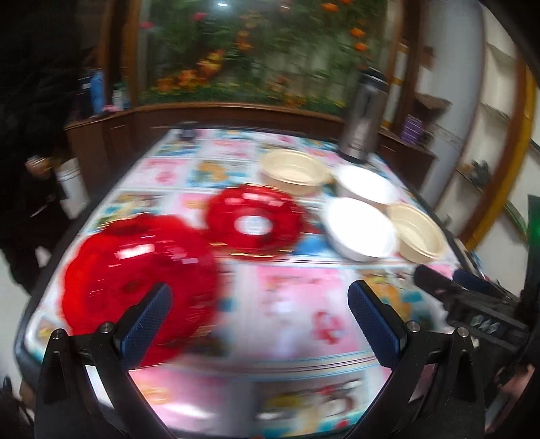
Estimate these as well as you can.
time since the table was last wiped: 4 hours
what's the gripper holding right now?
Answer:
nothing, it's empty
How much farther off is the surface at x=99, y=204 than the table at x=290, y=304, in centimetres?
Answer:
9.3
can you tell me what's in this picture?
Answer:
a table with a colourful patterned cover holds red and pale round bowl-like items and a tall dark flask, with black gripper fingers in the foreground.
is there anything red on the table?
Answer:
yes, there are red round items on it.
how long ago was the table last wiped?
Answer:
it was last wiped 4 hours ago.
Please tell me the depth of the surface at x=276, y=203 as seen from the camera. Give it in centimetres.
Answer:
35.4
